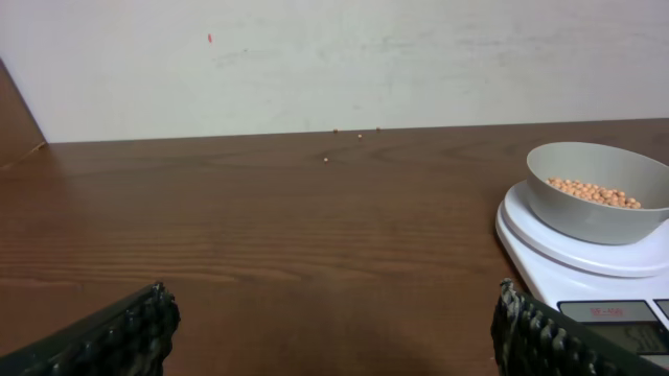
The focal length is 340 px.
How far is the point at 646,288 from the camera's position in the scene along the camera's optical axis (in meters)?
0.262

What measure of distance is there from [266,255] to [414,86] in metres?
0.384

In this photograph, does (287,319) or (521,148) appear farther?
(521,148)

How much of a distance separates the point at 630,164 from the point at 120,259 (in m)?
0.513

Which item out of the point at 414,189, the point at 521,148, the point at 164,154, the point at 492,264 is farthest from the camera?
the point at 164,154

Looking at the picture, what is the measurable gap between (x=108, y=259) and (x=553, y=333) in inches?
15.74

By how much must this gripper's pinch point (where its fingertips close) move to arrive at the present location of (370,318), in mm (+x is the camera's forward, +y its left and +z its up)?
(183, -27, -72)

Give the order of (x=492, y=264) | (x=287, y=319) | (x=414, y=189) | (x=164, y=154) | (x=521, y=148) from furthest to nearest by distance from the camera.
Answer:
(x=164, y=154), (x=521, y=148), (x=414, y=189), (x=492, y=264), (x=287, y=319)

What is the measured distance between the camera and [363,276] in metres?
0.316

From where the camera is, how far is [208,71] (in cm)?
55.7

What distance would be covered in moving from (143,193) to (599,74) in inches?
28.75

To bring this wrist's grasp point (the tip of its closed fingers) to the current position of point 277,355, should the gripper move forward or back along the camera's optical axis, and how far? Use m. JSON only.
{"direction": "forward", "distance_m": 0.158}

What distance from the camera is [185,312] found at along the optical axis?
0.947 feet

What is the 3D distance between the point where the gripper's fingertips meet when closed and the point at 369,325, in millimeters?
194

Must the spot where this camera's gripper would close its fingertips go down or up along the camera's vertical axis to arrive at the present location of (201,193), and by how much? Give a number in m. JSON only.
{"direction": "up", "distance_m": 0.027}

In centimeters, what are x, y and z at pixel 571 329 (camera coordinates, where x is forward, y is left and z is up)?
(7.1, -4.9, -3.0)

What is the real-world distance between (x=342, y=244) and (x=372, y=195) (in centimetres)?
9.9

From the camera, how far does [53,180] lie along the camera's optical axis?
19.90 inches

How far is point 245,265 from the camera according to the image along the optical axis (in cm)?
33.5

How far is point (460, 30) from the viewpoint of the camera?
0.522 meters

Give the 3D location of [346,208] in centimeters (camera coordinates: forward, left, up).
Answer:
(40.8, -1.0, -2.4)

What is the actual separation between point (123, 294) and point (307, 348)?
18.4cm

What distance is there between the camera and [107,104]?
589 mm

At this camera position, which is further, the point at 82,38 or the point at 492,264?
the point at 82,38

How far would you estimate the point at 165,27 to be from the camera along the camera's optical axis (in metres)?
0.523

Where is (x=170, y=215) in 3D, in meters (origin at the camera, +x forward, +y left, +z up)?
(0.412, 0.204, -0.033)

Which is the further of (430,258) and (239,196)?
(239,196)
